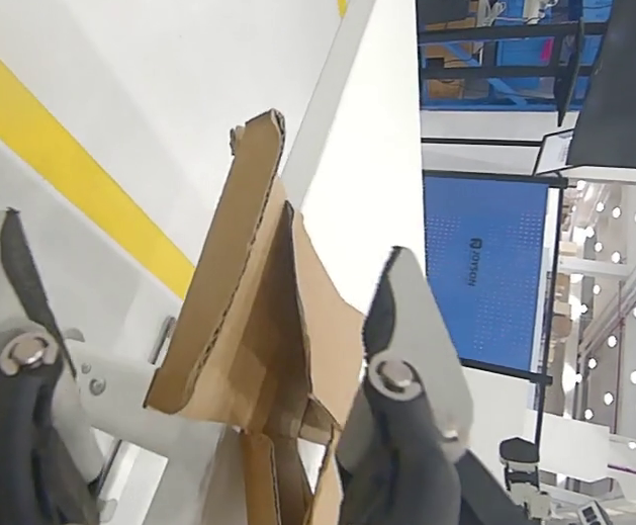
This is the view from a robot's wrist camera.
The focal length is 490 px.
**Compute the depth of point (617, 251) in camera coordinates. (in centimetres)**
531.6 centimetres

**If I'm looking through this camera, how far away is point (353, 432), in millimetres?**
95 millimetres

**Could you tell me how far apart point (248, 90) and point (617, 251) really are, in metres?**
5.016 metres

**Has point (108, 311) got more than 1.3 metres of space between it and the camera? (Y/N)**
N

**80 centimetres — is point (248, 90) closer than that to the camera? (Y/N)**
N

